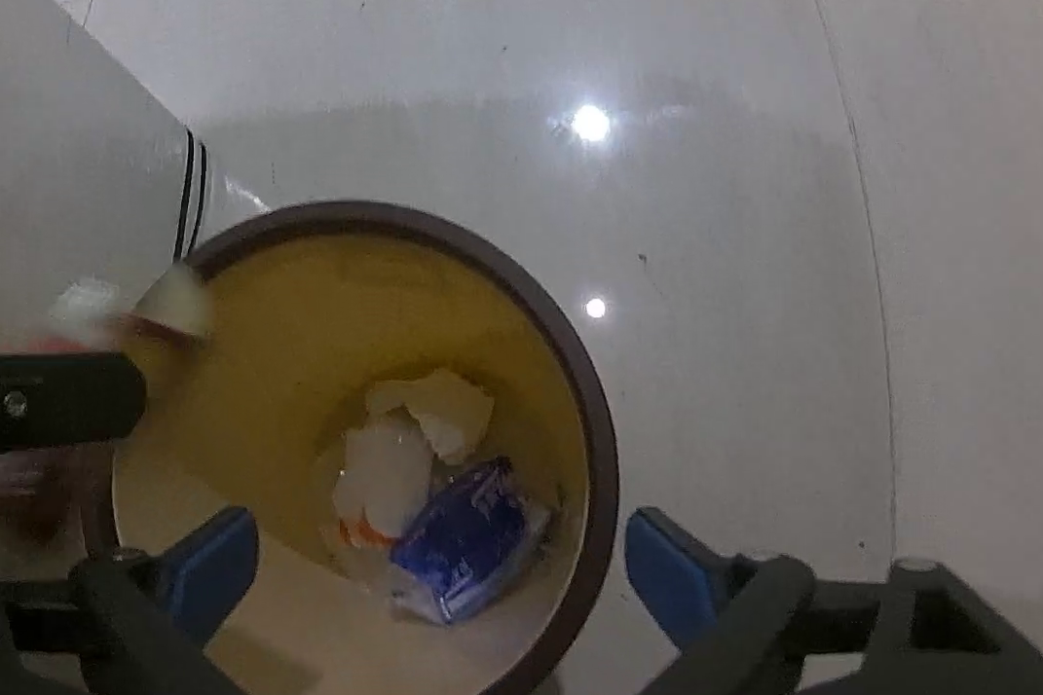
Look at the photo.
Question: how far and which way, in camera directions (left/right, up/down, forward/back), is the blue plastic wrapper at pixel 472,537 from the round brown bin at pixel 332,300?
Answer: right 0.082 meters / down 0.164 meters / forward 0.102 meters

Question: Does the blue plastic wrapper measure over 0.03 meters across? (Y/N)
Answer: Y

